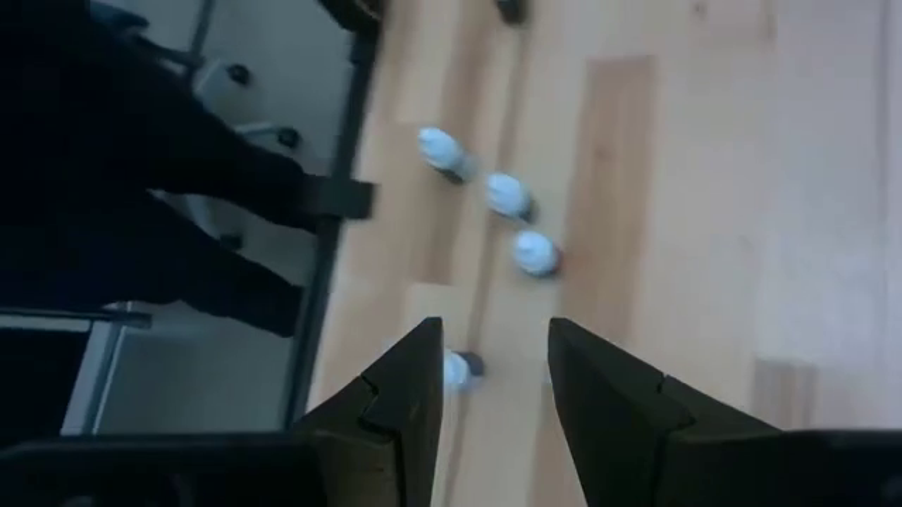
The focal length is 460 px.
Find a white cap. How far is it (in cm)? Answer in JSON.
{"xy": [533, 247], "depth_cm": 20.3}
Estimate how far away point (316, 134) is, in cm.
146.3
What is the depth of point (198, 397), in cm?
145.5
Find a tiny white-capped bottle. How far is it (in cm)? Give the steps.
Location: (443, 152)
Edge pixels: (435, 168), (455, 140)
Apparent size = √((455 - 435)² + (168 - 140)²) = 34 px
True size ≈ 1.9 cm
Distance from the camera = focal length · true size / apparent size = 460 · 1.9 / 34 = 25.7 cm
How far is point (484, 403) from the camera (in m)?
0.242
